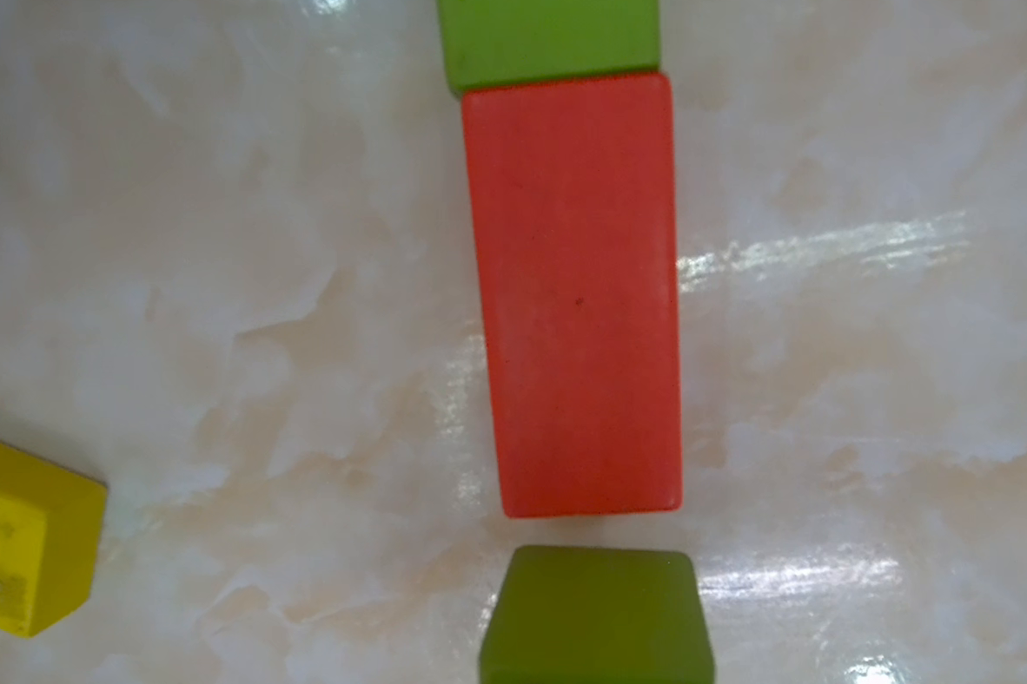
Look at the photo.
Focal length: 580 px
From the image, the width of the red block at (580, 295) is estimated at 0.029 m.
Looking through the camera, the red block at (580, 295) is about 0.087 m away.
